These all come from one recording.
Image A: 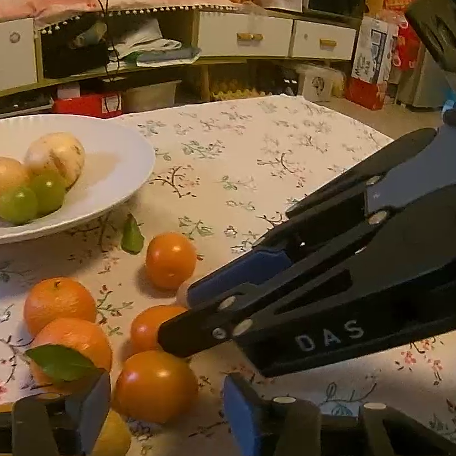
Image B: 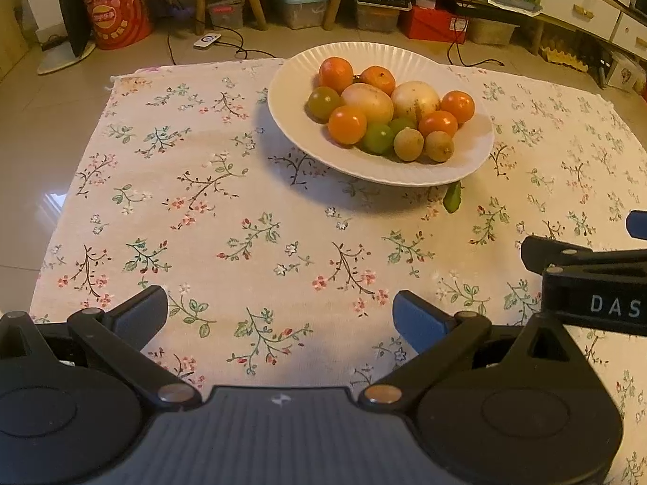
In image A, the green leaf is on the left.
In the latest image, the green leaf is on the right.
